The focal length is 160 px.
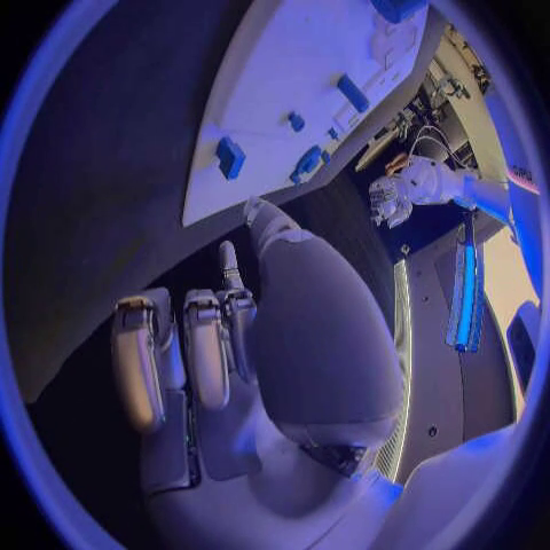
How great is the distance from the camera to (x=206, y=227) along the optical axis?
9.26 inches

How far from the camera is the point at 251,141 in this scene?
13.7 centimetres

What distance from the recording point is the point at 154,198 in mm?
110

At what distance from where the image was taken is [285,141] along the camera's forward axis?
0.177m

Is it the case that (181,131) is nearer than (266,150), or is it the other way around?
(181,131)

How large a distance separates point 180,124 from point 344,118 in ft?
0.858

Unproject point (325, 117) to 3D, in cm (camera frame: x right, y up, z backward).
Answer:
(8.3, 19.0, -17.7)

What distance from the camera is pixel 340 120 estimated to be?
19.8 centimetres

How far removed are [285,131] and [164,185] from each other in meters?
0.129

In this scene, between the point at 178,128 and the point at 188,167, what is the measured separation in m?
0.038

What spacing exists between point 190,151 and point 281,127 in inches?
3.55

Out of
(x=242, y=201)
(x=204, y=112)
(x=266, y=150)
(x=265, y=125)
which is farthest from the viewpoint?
(x=242, y=201)

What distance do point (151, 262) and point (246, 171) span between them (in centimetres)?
16.5

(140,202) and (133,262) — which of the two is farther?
(133,262)

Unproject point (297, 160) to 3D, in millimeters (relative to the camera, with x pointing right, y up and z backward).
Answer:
(50, 171, -257)

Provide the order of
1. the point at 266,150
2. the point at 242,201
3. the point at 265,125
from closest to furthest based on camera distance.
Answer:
the point at 265,125, the point at 266,150, the point at 242,201

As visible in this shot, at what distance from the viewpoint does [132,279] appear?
0.163 meters

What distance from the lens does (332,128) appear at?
0.222 meters

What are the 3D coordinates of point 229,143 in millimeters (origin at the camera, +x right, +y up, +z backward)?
(-34, 88, -109)

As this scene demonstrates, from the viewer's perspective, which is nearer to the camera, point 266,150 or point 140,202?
point 140,202

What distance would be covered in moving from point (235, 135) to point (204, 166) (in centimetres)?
3.6

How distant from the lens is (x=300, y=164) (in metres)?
0.261

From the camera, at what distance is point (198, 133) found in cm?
9.3
